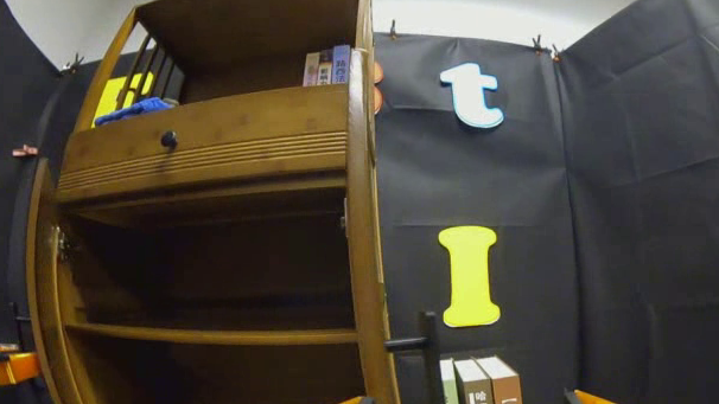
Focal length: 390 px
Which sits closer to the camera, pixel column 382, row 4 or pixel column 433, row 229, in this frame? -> Pixel column 433, row 229, by the look of it.
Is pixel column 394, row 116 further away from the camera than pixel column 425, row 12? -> no
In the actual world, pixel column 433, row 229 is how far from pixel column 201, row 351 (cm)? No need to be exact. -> About 76 cm, straight-line.
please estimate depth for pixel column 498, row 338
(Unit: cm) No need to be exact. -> Roughly 99 cm from the viewpoint.
